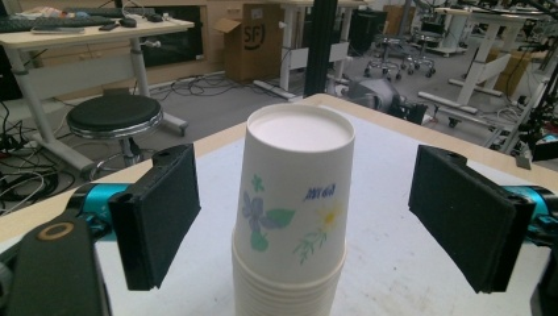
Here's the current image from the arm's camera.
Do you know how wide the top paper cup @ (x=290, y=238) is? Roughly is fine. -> Maybe 2in.
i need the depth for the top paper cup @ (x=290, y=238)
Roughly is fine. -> 5in from the camera.
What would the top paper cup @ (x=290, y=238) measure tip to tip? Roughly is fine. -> Around 4in long.
